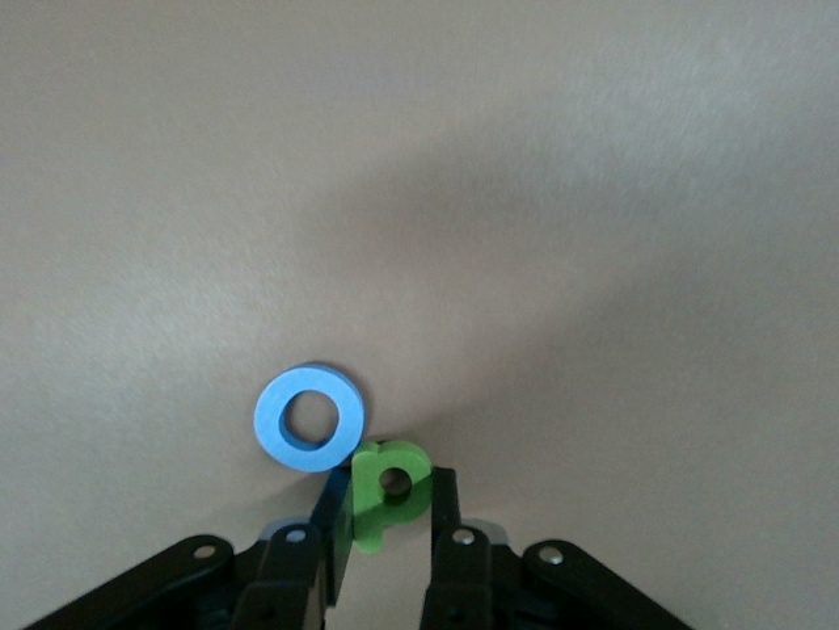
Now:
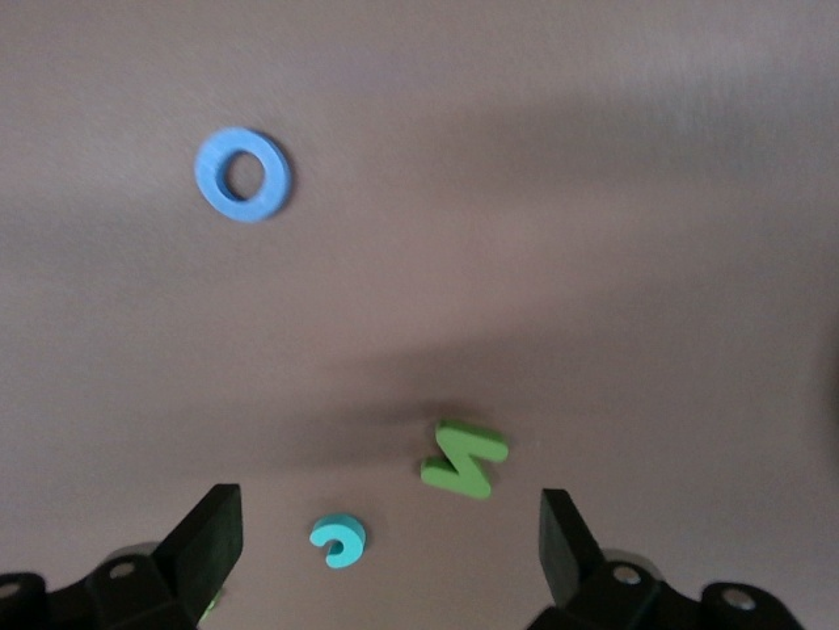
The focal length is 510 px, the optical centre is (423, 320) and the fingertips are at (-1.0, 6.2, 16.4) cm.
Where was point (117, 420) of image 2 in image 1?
out of view
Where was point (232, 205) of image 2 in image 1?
[307, 456]
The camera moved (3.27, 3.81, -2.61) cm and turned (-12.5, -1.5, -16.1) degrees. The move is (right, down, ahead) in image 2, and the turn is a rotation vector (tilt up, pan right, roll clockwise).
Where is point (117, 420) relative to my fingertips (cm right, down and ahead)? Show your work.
Same point in image 1: out of view, so can't triangulate
Depth by eye ≈ 22.3 cm
Right of the camera = (x - centre x) · depth / focal length = (117 - 423) · 22.3 / 510 = -13.4 cm
Down from the camera = (y - centre y) · depth / focal length = (420 - 320) · 22.3 / 510 = 4.4 cm
From the fingertips = (right, down, depth) - fingertips = (-13.4, 4.4, 22.3) - (-1.0, 6.2, 16.4) = (-12.4, -1.8, 5.9) cm
If I closed now, would that point be between the fingertips? no
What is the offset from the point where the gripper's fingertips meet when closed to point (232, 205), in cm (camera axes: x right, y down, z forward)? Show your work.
Same point in image 1: (307, 456)
Lens distortion: small
Corrected for the turn = (307, 456) rotated by (12.5, 1.5, 16.1) degrees = (307, 309)
Shift in y = 309 - 205 = 104 px
Pixels from centre = 309 - 320 = -11 px
Depth = (focal length · move down - pixels from centre · move ahead) / shift = (510 · 3.81 - (-11) · (-2.61)) / 104 = (1943.1 - 28.71) / 104 = 1914.39 / 104 = 18.4 cm
Right of the camera = (x - centre x) · depth / focal length = (232 - 423) · 18.4 / 510 = -6.9 cm
Down from the camera = (y - centre y) · depth / focal length = (205 - 320) · 18.4 / 510 = -4.1 cm
From the fingertips = (right, down, depth) - fingertips = (-6.9, -4.1, 18.4) - (-1.0, 6.2, 16.4) = (-5.9, -10.3, 2.0) cm
If I closed now, would that point be between the fingertips? no
